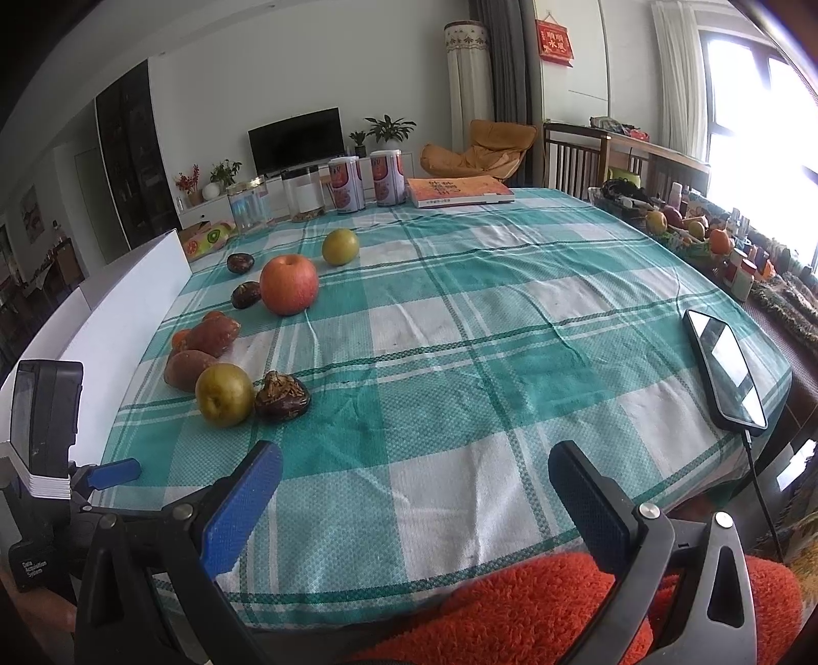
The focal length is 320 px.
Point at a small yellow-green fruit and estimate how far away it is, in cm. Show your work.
Location: (339, 247)
Endpoints: (321, 247), (359, 247)
Size in pixels = 359 - 321 = 38 px
Physical size ≈ 4.9 cm
Depth = focal length × physical size / size in pixels = 320 × 4.9 / 38 = 41.3 cm
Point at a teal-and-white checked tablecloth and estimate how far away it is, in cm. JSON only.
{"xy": [460, 358], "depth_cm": 25.1}
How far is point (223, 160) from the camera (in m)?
2.157
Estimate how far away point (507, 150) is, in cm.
186.0
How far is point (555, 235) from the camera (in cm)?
43.1
